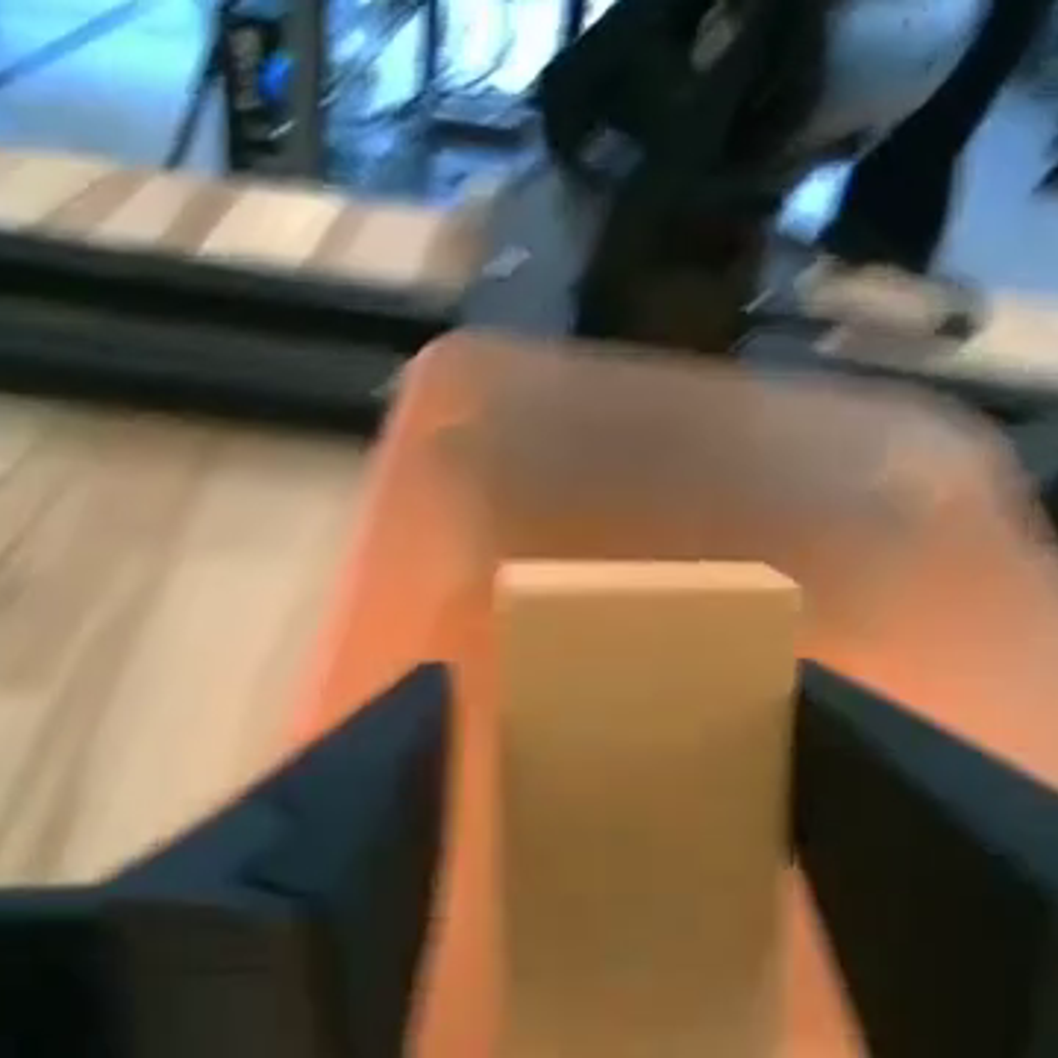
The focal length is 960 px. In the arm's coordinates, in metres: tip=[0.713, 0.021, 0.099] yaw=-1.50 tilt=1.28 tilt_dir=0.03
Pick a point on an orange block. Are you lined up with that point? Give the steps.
Orange block: at (650, 777)
Going straight down, the gripper lands at: (608, 704)
Error right in the image ≈ 0.002 m
Error up in the image ≈ -0.016 m
Image right, in the arm's axes = (cos(yaw), sin(yaw)) = (cos(-1.50), sin(-1.50)) = (0.071, -0.997)
Image up, in the arm's axes = (-sin(yaw), cos(yaw)) = (0.997, 0.071)
Move = error right × image right + error up × image up = 0.002 × (0.071, -0.997) + (-0.016) × (0.997, 0.071) = (-0.016, -0.003) m
Goal = tip + move = (0.713, 0.021) + (-0.016, -0.003) = (0.697, 0.018) m
Distance to move = √((-0.016)² + (-0.003)²) = 0.016 m
Lined up (within 0.02 m)? 0.016 < 0.02, so yes
